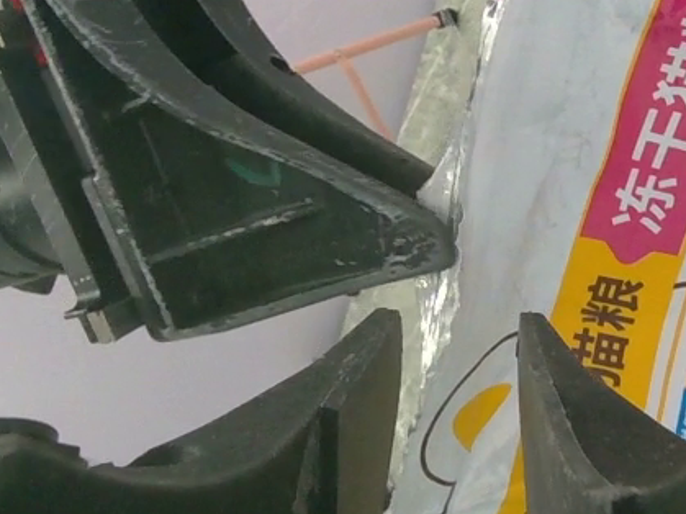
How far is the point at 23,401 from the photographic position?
89.0cm

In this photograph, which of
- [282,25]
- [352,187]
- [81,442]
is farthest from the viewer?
[81,442]

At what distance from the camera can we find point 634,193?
0.199 meters

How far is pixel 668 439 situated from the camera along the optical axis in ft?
0.250

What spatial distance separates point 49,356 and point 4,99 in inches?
29.05

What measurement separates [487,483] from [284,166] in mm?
119

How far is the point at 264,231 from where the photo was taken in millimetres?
200

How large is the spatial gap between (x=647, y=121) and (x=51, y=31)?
0.521ft

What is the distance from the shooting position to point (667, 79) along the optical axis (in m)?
0.185

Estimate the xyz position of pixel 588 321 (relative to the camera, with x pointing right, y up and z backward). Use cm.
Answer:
(7.6, -2.0, -21.2)

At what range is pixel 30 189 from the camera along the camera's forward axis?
0.679 ft

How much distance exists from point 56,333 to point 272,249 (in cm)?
74.1

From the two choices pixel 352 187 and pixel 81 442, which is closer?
pixel 352 187

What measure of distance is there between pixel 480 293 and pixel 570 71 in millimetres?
67

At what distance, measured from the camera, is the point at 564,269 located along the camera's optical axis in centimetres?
20.6

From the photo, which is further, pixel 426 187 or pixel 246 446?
pixel 426 187

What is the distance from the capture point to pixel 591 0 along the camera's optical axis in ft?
0.576

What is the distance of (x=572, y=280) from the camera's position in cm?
20.8

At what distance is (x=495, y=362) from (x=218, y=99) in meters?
0.107

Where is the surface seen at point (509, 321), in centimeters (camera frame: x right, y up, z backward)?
(5.0, -1.9, -20.7)

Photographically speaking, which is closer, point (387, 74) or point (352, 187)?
point (352, 187)

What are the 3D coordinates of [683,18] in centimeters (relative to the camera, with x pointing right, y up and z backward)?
(9.1, 6.5, -17.6)

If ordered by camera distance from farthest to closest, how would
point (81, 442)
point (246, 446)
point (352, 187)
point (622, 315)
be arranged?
point (81, 442) > point (622, 315) > point (352, 187) > point (246, 446)
